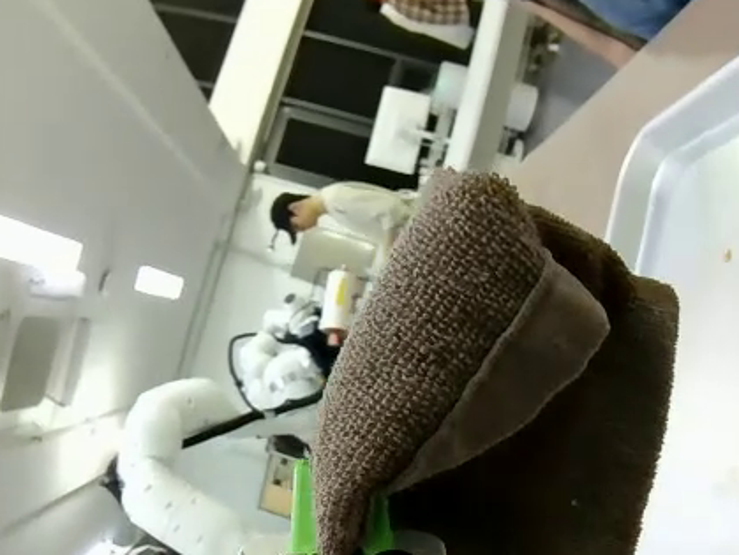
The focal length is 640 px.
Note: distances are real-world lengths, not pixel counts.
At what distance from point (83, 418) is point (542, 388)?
420.1cm

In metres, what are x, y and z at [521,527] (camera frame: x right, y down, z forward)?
(0.035, 0.057, 0.138)

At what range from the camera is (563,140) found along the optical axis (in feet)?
2.645

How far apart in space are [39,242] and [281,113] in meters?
3.191

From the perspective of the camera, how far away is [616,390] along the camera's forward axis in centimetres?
13.9

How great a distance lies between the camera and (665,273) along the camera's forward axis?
42.0 centimetres

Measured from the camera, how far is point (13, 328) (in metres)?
2.753

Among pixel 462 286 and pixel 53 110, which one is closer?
pixel 462 286

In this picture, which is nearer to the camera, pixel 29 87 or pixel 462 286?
pixel 462 286

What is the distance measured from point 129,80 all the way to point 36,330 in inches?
58.63

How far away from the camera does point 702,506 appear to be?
0.291 meters

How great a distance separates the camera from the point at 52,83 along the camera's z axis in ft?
8.538

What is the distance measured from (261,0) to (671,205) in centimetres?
578.2

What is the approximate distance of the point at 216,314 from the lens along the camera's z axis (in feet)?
18.207

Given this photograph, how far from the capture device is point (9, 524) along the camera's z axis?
9.820ft

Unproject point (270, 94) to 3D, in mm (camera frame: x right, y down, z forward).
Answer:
(-855, -1630, 5522)

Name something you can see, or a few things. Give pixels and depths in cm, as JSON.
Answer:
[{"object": "brown cloth", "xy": [491, 381], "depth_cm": 11.2}]

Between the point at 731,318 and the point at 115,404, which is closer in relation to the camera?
the point at 731,318
